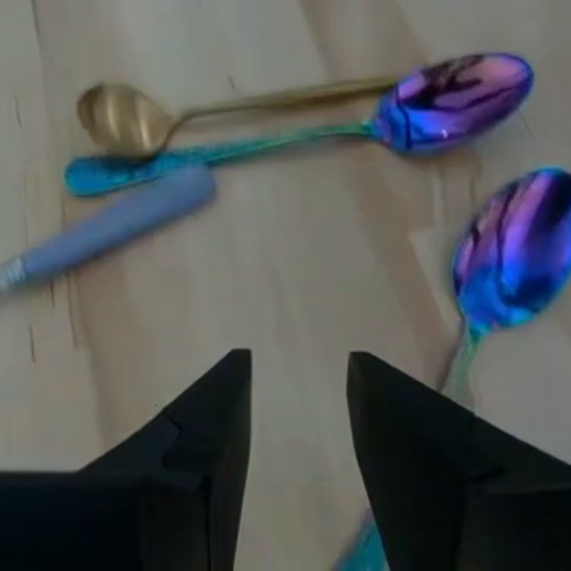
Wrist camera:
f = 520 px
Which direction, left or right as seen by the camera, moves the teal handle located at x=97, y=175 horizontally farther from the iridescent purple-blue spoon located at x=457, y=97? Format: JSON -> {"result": "left"}
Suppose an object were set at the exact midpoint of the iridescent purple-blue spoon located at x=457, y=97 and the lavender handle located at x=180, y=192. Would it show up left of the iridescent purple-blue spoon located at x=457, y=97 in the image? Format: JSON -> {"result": "yes"}
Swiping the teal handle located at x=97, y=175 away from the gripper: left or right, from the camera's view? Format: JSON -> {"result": "left"}
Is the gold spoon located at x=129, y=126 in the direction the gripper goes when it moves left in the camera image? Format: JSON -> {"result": "yes"}
